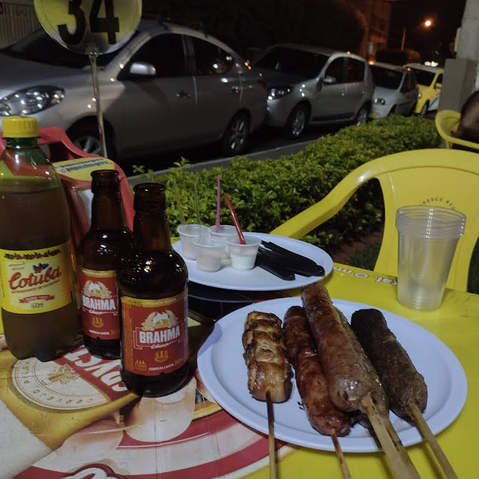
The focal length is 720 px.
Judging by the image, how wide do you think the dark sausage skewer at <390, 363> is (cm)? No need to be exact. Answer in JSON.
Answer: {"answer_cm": 3}
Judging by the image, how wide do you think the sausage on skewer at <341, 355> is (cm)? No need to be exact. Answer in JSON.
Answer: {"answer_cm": 3}
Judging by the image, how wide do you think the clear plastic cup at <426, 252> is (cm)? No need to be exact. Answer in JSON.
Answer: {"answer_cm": 6}
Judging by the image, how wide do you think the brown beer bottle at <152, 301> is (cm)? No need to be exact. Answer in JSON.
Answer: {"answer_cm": 5}
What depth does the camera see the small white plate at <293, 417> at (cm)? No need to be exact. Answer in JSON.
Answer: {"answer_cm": 58}
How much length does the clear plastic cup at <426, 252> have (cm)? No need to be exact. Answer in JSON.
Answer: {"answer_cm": 11}
